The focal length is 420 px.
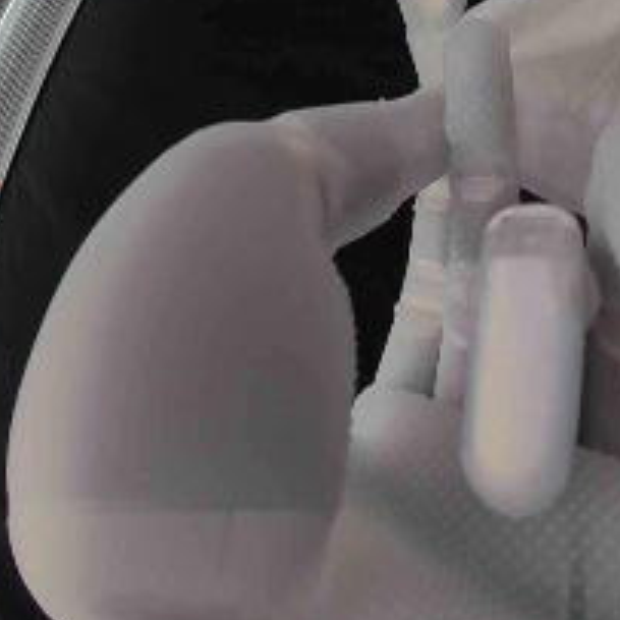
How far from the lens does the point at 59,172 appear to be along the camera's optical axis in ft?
3.359

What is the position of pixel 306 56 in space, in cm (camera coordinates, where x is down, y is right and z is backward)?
(-43.4, -1.2, -82.6)

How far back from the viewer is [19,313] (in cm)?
96.8

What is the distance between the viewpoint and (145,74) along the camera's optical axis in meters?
0.991

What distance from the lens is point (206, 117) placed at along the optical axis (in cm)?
87.9

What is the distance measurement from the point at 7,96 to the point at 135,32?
0.492 metres

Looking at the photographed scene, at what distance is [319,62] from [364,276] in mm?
397

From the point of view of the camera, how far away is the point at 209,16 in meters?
0.962

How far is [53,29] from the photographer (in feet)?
3.850

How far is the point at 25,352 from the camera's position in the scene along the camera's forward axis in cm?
93.0

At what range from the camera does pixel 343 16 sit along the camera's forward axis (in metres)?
0.816

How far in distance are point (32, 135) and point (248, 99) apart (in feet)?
2.656

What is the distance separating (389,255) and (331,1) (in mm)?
520

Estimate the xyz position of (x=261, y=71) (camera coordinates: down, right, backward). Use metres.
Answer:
(-0.418, -0.115, -0.859)

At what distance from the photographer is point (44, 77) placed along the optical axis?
118.3 centimetres

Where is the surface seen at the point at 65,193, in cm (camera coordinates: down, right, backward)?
(-21.8, -65.3, -99.1)
